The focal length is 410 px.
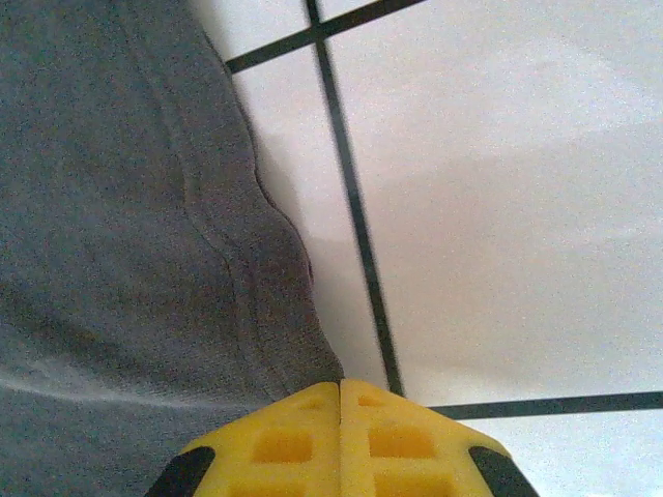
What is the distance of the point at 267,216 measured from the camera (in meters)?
0.110

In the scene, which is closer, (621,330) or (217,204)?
(621,330)

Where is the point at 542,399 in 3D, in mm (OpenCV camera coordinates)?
(50, 35, 96)

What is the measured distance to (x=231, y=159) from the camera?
11.1 cm

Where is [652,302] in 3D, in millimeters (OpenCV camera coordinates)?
(69, 11, 87)

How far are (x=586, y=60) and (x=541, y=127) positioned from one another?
15 mm

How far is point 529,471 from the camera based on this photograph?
0.099 meters

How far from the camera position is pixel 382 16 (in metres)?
0.096

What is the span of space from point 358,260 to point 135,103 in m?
0.079

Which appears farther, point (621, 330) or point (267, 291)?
point (267, 291)

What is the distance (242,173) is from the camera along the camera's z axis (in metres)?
0.110

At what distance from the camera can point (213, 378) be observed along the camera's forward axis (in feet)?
0.388

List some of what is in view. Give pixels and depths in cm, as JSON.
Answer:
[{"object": "t-shirt", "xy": [114, 228], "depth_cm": 12.4}]

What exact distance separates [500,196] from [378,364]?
0.170ft

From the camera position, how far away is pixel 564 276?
0.091 m

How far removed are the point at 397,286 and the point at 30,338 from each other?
0.126m

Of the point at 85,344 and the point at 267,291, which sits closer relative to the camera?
the point at 267,291

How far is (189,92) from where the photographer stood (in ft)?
0.368
